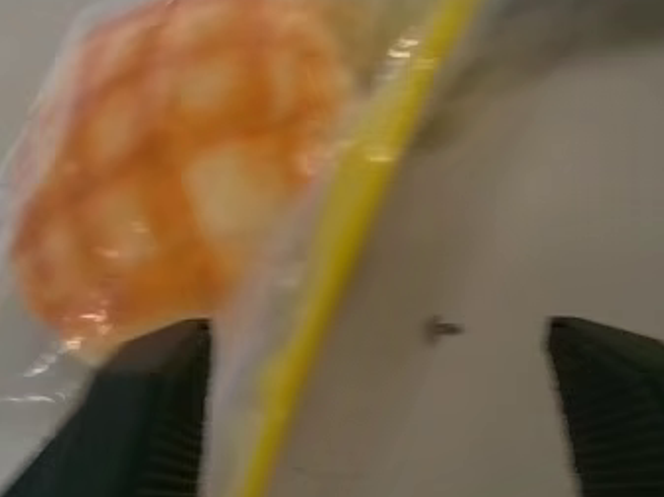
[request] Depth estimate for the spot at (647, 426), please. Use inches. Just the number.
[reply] 3.0
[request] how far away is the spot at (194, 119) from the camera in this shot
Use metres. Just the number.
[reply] 0.157
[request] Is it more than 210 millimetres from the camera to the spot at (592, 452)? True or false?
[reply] false
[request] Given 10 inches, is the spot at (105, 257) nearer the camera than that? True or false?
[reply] true
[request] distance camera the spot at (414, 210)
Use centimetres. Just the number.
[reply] 16.8
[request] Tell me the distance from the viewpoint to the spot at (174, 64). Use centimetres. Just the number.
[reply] 16.2
